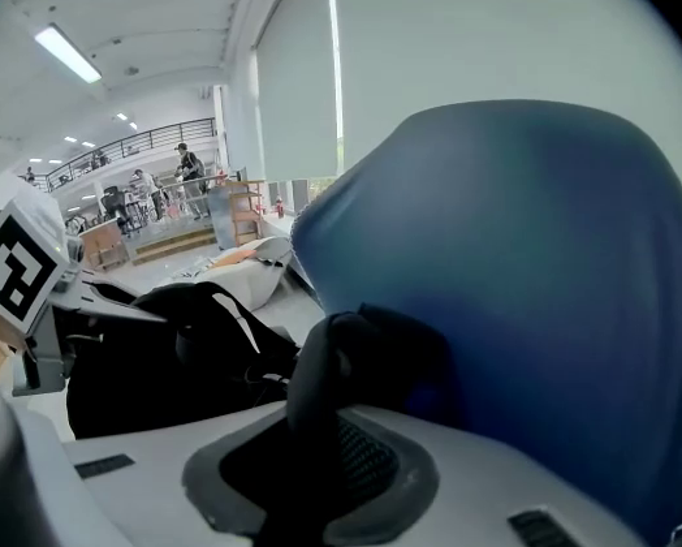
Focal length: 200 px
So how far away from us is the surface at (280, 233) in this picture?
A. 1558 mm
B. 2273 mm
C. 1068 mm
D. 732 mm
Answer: A. 1558 mm
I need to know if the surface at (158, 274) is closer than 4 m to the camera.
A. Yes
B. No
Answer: A. Yes
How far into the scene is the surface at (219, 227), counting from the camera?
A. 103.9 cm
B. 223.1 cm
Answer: B. 223.1 cm
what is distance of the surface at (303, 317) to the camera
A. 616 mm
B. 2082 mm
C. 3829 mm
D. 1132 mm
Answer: D. 1132 mm
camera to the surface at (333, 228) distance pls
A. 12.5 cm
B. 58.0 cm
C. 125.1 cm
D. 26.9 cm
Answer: D. 26.9 cm
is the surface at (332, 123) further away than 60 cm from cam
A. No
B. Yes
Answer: B. Yes
